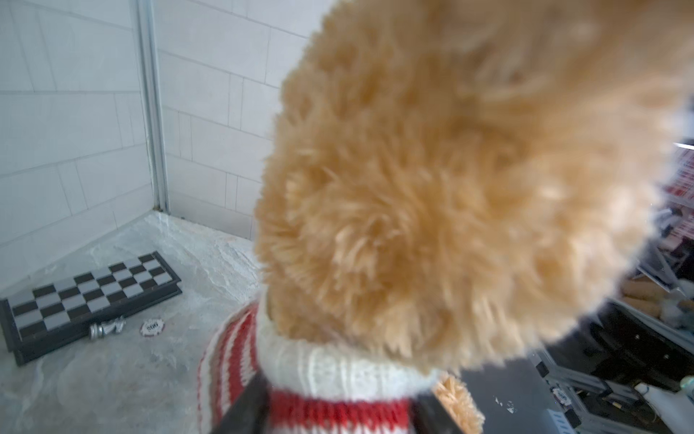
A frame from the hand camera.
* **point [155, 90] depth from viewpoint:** 69 cm
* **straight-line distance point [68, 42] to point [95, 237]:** 43 cm
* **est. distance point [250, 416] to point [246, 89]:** 77 cm
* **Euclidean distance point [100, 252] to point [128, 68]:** 45 cm
